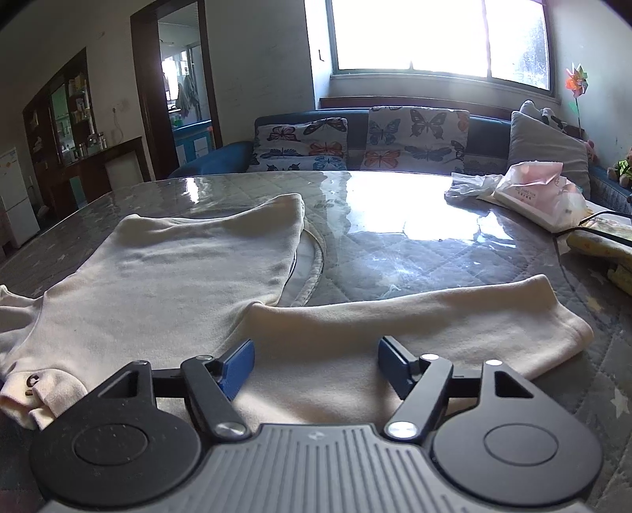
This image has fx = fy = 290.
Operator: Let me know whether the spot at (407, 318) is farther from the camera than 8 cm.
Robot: yes
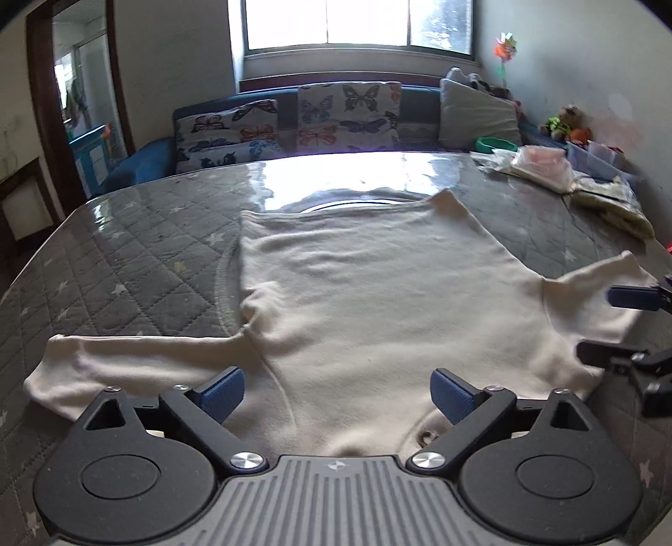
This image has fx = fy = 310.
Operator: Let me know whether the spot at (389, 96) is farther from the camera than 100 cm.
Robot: yes
